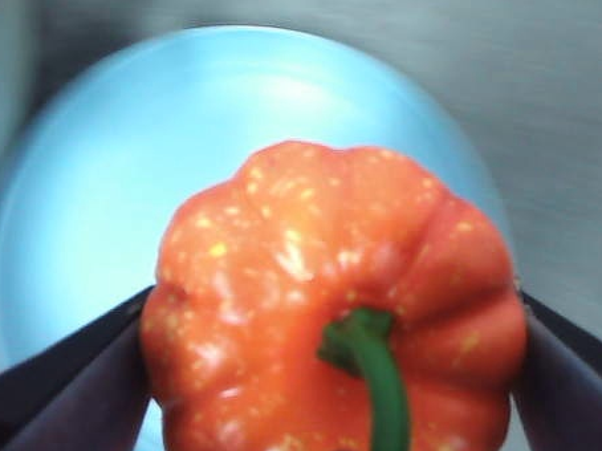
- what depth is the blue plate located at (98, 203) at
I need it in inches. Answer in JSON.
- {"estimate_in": 10.4}
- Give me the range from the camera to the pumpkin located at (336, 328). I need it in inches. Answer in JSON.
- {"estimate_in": 3.8}
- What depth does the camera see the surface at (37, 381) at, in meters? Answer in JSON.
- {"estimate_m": 0.091}
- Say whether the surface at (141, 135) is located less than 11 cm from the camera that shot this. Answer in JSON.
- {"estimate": false}
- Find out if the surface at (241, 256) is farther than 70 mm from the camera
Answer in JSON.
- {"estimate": true}
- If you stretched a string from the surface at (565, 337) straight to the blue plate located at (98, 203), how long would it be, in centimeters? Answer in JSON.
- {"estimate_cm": 21.0}
